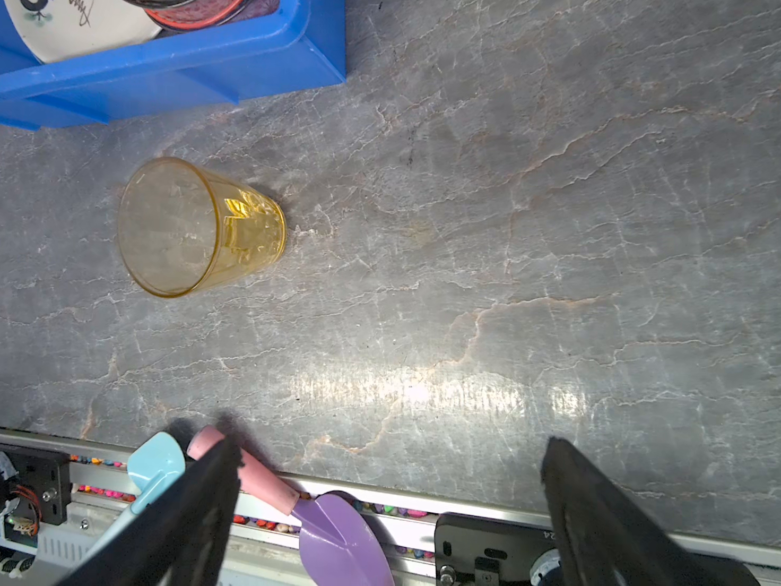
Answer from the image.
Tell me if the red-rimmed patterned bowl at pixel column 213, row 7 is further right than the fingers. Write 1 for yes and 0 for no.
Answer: 0
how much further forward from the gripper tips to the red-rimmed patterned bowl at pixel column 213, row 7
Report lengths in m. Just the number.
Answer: 0.182
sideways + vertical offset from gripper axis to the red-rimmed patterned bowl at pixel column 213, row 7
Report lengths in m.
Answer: 0.099 left; 0.115 up
